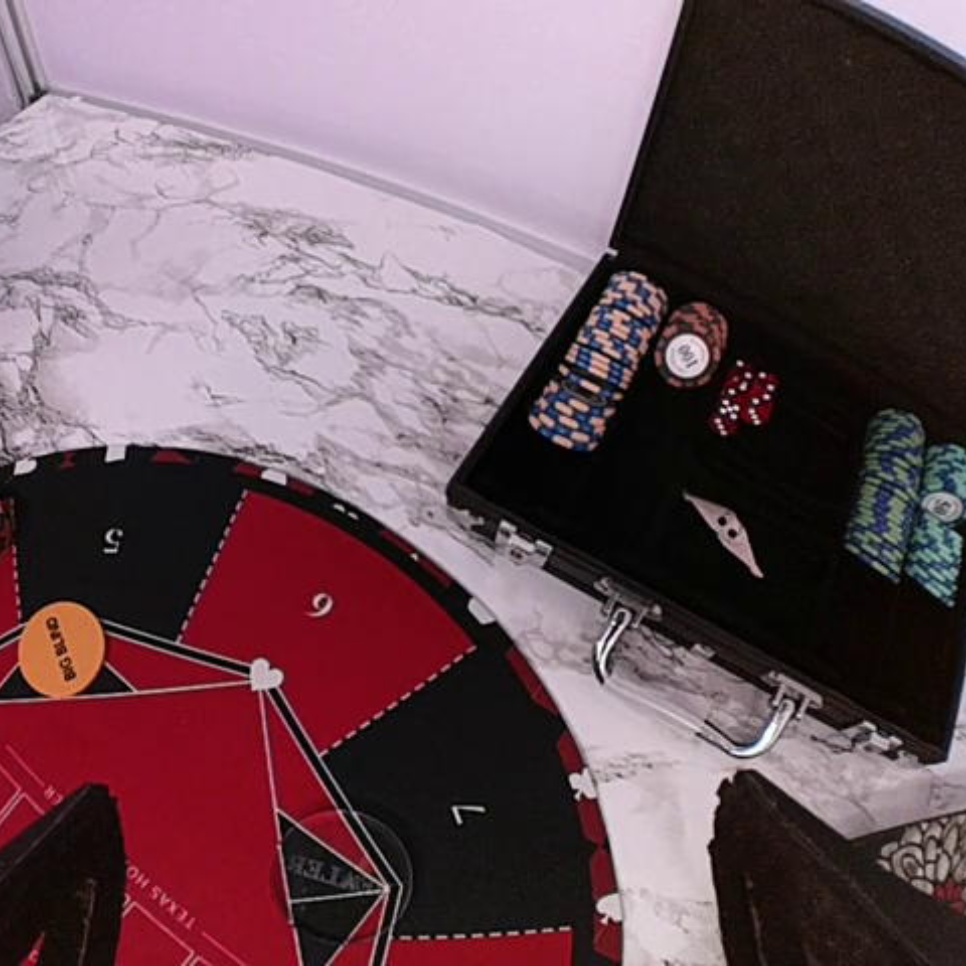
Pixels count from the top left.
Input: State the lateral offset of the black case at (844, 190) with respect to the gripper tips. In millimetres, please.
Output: 231 mm right.
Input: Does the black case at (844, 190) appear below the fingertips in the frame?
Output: No.
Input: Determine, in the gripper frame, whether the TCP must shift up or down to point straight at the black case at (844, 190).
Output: Up.
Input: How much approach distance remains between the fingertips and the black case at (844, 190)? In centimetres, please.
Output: 27.5 cm.
